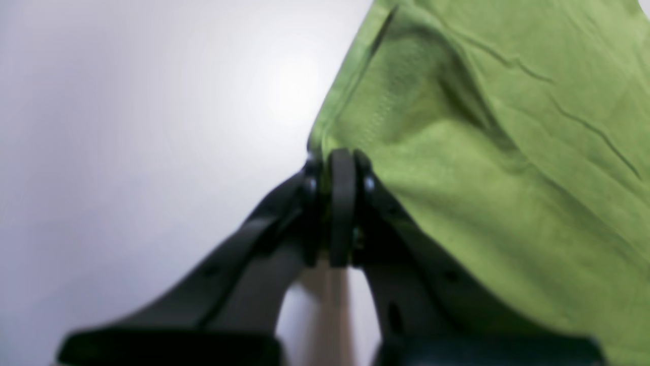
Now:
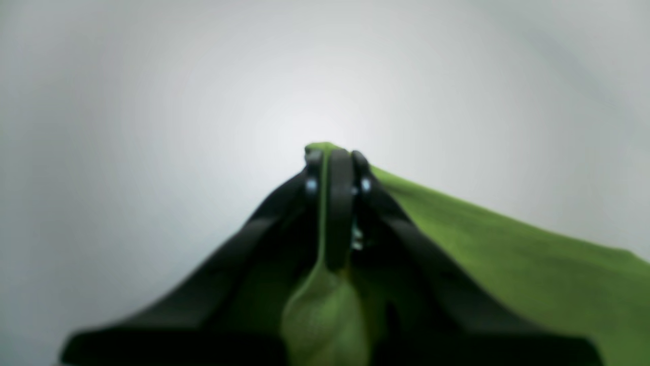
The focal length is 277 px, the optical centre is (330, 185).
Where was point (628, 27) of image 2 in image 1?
out of view
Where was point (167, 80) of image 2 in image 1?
out of view
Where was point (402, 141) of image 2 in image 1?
out of view
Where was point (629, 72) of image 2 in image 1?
out of view
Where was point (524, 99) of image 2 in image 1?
out of view
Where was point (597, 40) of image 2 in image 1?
out of view
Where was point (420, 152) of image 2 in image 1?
out of view
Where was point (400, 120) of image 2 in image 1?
out of view
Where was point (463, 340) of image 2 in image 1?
on the gripper
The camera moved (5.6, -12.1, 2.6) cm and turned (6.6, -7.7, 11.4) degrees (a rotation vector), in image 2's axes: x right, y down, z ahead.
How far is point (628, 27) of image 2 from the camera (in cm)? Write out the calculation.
Same point in image 1: out of view, so can't triangulate
Estimated depth ≈ 15.8 cm
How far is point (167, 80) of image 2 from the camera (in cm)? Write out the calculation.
Same point in image 1: out of view, so can't triangulate
Estimated depth ≈ 14.4 cm
